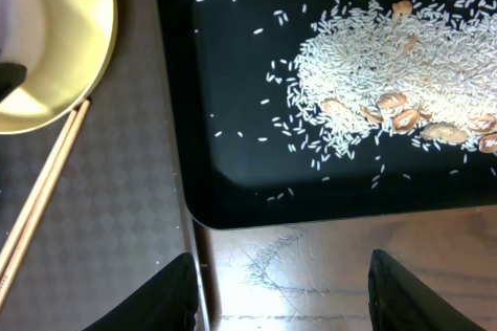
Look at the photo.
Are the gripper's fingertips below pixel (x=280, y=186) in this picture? yes
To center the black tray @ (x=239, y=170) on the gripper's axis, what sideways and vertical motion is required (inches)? left: 1.2 inches and down: 1.9 inches
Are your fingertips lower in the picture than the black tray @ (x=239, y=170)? yes
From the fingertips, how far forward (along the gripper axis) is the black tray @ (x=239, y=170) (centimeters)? 16.4 centimeters
